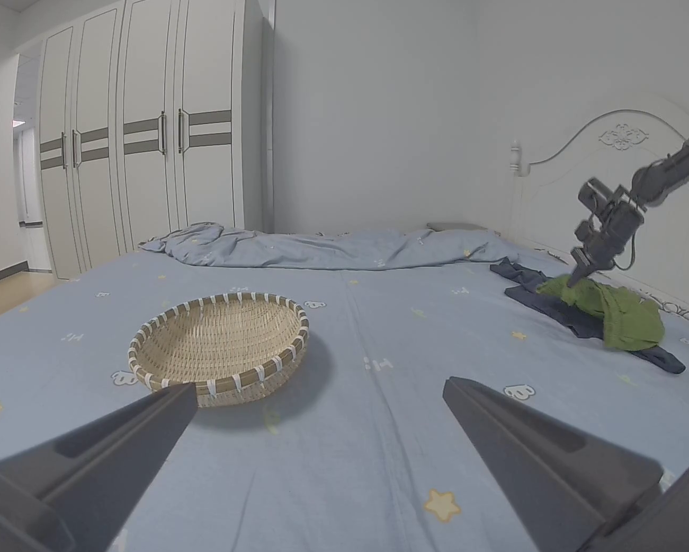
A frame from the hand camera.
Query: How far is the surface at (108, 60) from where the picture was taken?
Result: 37.0 in
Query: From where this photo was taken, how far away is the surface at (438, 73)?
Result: 63.3 in
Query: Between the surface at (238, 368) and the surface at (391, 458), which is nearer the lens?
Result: the surface at (391, 458)
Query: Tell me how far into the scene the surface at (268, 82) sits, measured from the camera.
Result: 60.0 in
